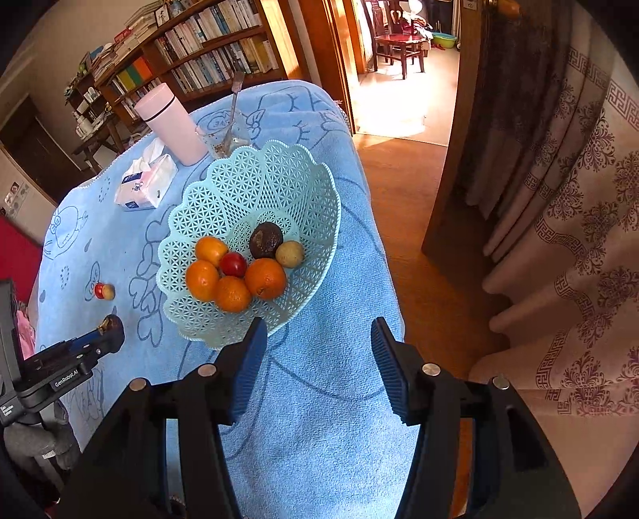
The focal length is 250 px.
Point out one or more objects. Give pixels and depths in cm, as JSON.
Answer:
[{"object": "basket", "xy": [272, 180], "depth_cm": 26.2}, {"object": "tan fruit", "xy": [290, 254], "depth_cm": 21.6}]

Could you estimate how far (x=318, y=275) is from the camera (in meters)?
0.18

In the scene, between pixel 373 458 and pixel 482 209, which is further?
pixel 482 209

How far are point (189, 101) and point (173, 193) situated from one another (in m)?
1.27

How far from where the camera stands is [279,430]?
0.581ft

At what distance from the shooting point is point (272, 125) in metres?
0.35

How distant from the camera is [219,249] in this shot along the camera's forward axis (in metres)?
0.24

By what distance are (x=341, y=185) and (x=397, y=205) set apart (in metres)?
0.90

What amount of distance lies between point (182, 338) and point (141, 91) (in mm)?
1895

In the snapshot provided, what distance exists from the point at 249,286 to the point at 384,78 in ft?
8.07

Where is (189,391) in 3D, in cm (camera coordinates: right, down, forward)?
(-4.1, 4.2, 6.3)

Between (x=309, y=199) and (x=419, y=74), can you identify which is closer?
(x=309, y=199)

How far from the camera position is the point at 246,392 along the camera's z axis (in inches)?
3.18

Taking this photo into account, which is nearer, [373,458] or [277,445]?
[373,458]

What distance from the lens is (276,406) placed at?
0.616ft

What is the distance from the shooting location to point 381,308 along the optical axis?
0.614 feet

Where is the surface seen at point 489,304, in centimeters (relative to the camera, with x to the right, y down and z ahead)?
(64.9, 16.1, 74.6)

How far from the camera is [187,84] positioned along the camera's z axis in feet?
3.40
